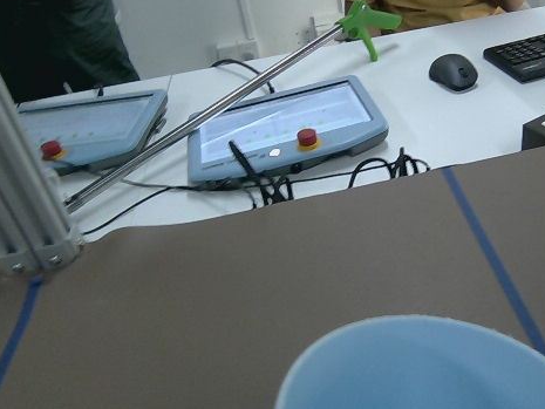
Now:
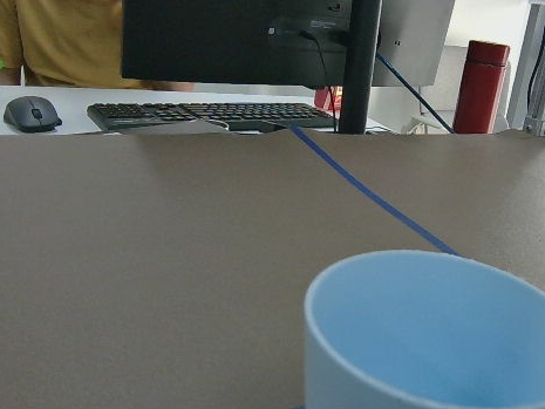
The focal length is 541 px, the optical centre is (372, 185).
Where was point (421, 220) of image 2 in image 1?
out of view
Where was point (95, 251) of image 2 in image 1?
out of view
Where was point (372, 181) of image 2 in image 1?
out of view
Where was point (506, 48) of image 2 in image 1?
out of view
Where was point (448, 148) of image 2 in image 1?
out of view
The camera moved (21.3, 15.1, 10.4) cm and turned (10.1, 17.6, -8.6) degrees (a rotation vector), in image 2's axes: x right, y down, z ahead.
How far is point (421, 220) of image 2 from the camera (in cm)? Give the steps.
Same point in image 1: out of view, so can't triangulate
Estimated depth ≈ 44.1 cm
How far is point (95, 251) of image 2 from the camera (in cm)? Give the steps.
Same point in image 1: out of view, so can't triangulate
Estimated depth ≈ 32.1 cm
